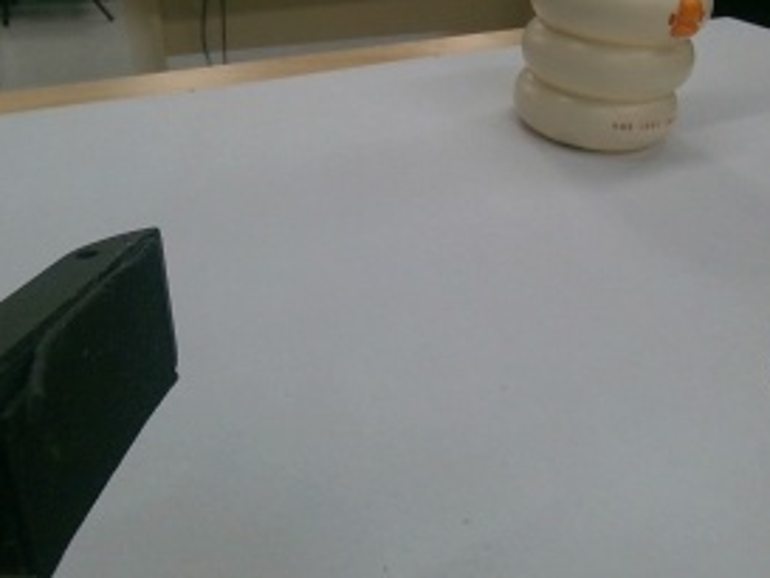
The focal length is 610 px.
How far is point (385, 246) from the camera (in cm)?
27.9
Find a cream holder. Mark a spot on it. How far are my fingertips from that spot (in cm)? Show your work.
Where the fingertips would meet: pixel (463, 251), depth: about 11.2 cm
Cream holder: pixel (605, 40), depth: about 33.5 cm
Forward = object depth - fingertip depth = 33.5 - 11.2 = 22.3 cm
Right of the fingertips: about 9.8 cm
Down from the fingertips: about -11.2 cm
Straight-line distance = sqrt(forward^2 + right^2 + down^2) = sqrt(22.3^2 + 9.8^2 + (-11.2)^2) = 26.8 cm
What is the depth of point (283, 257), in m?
0.27
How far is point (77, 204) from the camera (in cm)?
28.9
